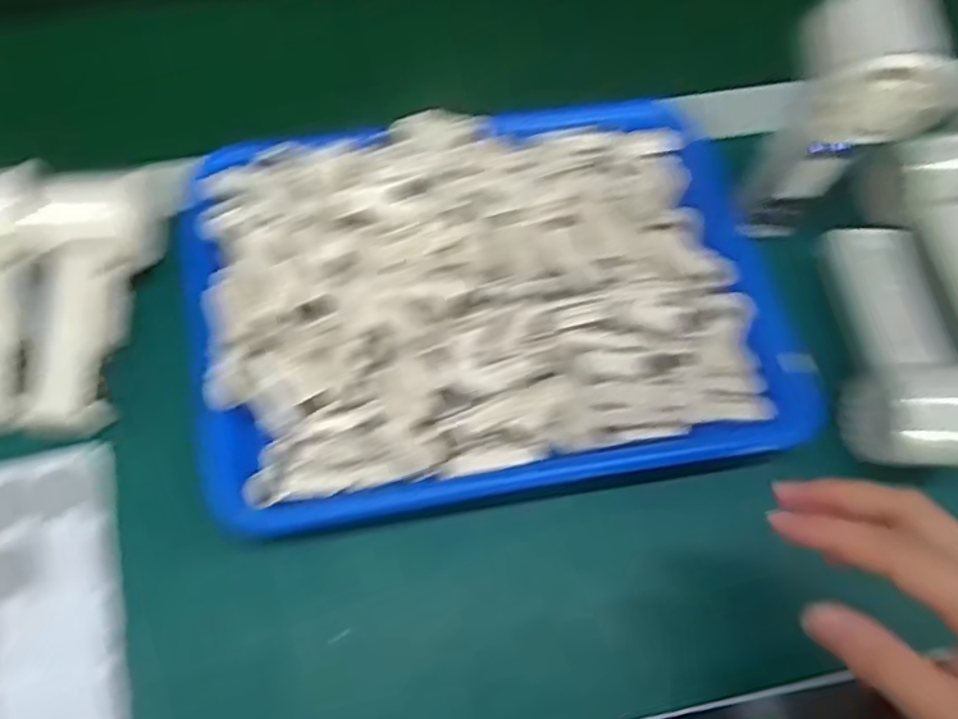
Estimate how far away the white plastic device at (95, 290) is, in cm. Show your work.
Edges: (92, 173), (87, 436)
Physical span ≈ 15.0 cm
Apparent span = √((92 - 87)² + (436 - 173)²) = 263 px
Focal length ≈ 760 px
Depth = focal length · physical span / apparent span = 760 · 15.0 / 263 = 43.3 cm
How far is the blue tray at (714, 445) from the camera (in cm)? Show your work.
Edges: (189, 377), (772, 275)
Physical span ≈ 34.6 cm
Apparent span = √((772 - 189)² + (377 - 275)²) = 592 px
Depth = focal length · physical span / apparent span = 760 · 34.6 / 592 = 44.4 cm
